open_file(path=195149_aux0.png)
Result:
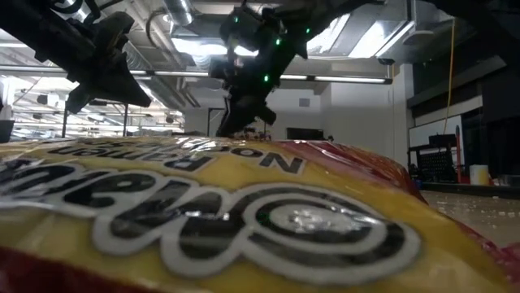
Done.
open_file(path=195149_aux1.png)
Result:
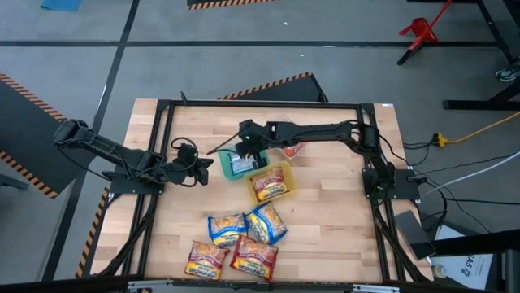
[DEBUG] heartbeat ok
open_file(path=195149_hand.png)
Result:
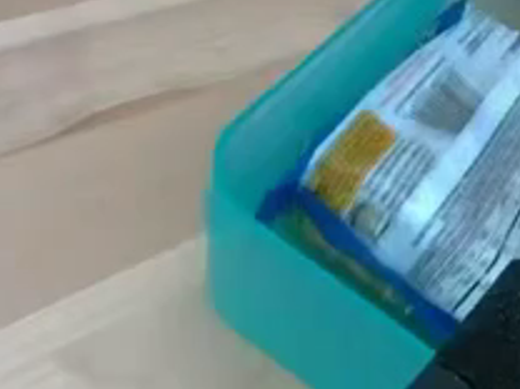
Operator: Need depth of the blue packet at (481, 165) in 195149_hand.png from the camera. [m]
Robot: 0.247 m
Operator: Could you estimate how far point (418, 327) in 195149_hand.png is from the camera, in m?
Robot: 0.231 m
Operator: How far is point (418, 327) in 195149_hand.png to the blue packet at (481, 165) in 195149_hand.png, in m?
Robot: 0.055 m
